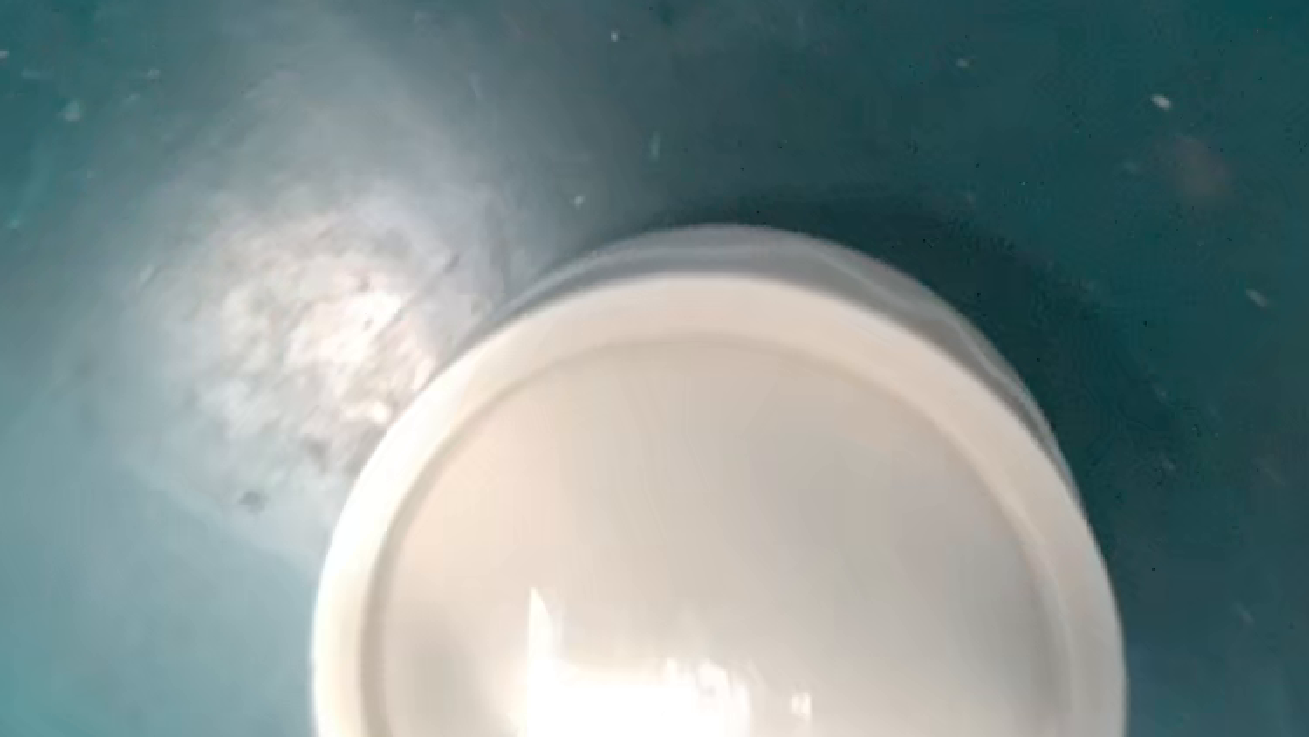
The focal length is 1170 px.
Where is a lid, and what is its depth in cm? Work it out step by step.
Pixel: (716, 624)
Endpoints: (318, 676), (1119, 676)
Apparent size = 1119 - 318 = 801 px
Real size ≈ 7.7 cm
Depth = focal length · real size / apparent size = 1170 · 7.7 / 801 = 11.2 cm
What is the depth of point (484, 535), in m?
0.112
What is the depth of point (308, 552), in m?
0.135
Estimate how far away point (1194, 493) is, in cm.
12.7
